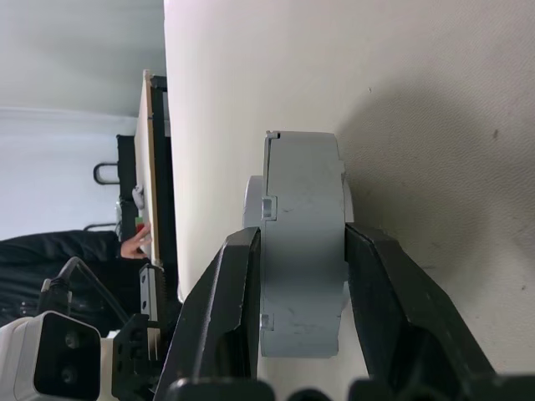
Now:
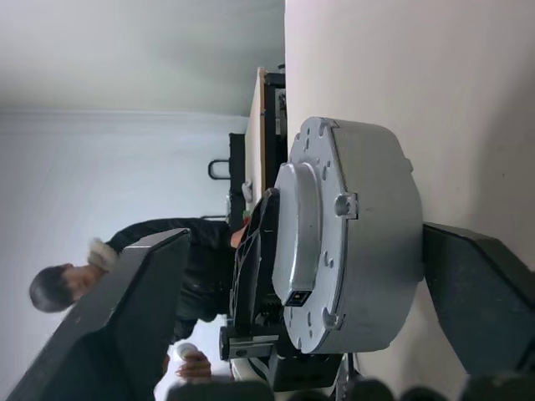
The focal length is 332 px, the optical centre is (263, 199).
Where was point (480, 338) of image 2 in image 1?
on the gripper
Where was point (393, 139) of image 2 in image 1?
moved
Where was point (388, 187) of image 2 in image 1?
moved
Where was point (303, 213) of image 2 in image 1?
moved
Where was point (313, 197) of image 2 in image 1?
moved
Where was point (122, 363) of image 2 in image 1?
on the gripper
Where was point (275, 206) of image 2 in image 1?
moved
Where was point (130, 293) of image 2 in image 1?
on the gripper
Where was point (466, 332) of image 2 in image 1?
on the gripper
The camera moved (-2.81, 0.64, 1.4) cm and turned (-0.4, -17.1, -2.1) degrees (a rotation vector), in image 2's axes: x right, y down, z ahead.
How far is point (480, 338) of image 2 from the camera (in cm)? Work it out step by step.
Same point in image 1: it moves with the camera, so can't triangulate
Depth ≈ 7.1 cm
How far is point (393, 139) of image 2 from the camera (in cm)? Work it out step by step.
Same point in image 1: it moved, so can't triangulate
Depth ≈ 10.4 cm
